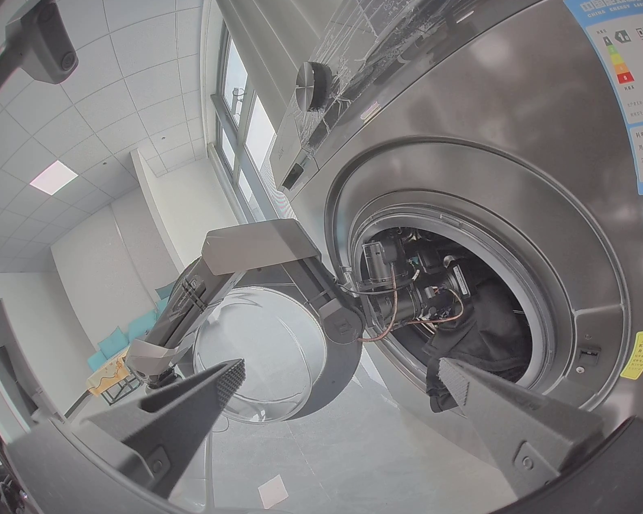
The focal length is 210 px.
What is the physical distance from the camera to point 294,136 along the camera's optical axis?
301 mm

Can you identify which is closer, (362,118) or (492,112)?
(492,112)

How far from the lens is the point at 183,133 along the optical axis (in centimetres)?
269.3

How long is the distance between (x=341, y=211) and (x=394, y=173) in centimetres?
13.3

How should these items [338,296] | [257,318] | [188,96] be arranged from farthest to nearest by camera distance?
1. [188,96]
2. [257,318]
3. [338,296]

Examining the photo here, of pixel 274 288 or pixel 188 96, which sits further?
pixel 188 96

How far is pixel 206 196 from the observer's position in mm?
3480

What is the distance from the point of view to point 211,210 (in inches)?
137.71

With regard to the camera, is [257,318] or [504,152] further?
[257,318]

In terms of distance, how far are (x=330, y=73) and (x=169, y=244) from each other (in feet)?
10.553

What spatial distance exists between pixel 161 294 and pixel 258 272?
4.135 metres

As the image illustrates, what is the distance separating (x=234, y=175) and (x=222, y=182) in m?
0.281

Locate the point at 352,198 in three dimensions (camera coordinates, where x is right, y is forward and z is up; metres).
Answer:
(0.042, 0.278, 0.080)

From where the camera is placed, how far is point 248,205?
3526 millimetres

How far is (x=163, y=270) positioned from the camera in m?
3.324

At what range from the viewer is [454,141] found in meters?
0.123

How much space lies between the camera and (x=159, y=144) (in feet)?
8.474

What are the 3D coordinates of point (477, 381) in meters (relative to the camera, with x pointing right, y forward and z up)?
(0.059, 0.061, -0.049)

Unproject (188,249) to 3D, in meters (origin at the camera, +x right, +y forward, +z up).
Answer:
(-2.296, 3.346, 0.125)

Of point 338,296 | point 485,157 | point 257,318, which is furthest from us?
point 257,318

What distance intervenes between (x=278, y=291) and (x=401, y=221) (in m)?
0.268

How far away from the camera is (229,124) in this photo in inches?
93.35

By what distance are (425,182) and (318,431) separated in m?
0.854
